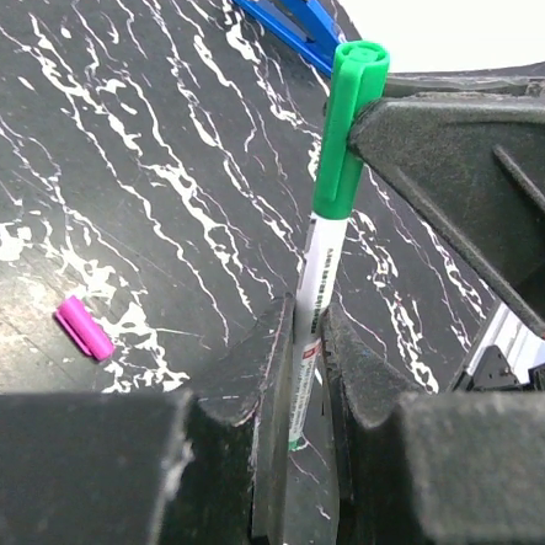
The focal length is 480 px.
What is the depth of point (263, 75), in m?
0.48
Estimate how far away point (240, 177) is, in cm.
41.4
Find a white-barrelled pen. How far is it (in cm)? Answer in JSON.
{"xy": [319, 277], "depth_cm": 13.3}
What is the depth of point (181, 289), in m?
0.34
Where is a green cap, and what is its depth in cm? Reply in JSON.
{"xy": [350, 121], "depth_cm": 10.7}
